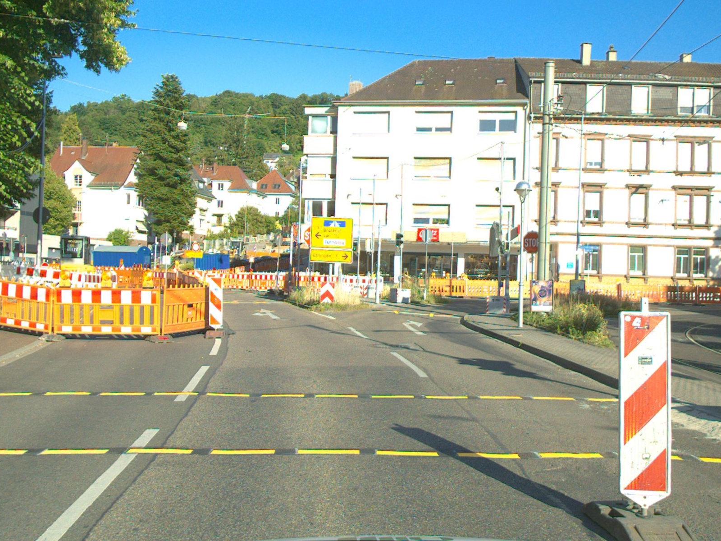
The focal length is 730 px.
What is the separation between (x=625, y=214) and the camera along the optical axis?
47.7 metres

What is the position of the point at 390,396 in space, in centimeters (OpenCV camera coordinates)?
(37, 147, 892)

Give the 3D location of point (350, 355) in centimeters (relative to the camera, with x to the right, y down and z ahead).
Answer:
(-18, 145, 1292)

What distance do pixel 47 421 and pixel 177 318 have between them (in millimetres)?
8452

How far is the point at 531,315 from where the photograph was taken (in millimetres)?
21429

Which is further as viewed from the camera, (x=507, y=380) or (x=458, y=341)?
(x=458, y=341)

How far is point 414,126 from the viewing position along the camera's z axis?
49.1 meters

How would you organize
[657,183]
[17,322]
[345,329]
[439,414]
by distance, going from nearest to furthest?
1. [439,414]
2. [17,322]
3. [345,329]
4. [657,183]

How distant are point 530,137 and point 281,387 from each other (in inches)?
1630

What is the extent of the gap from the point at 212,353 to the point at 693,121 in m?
43.7

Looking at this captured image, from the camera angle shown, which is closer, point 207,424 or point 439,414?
point 207,424

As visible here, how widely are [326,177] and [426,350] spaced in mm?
37790

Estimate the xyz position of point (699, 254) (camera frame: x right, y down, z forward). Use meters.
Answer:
(22.28, -1.00, 47.93)

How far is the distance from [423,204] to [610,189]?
1220cm

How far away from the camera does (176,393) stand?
8.80 metres

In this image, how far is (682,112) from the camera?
48072mm

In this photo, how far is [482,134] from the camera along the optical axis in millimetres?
48227

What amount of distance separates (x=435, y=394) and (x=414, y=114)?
4159 cm

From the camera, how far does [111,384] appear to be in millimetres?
9618

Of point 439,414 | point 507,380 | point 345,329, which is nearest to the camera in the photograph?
point 439,414

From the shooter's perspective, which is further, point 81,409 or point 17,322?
point 17,322

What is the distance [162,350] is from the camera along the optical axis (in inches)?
522

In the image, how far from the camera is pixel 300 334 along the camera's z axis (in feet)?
56.6
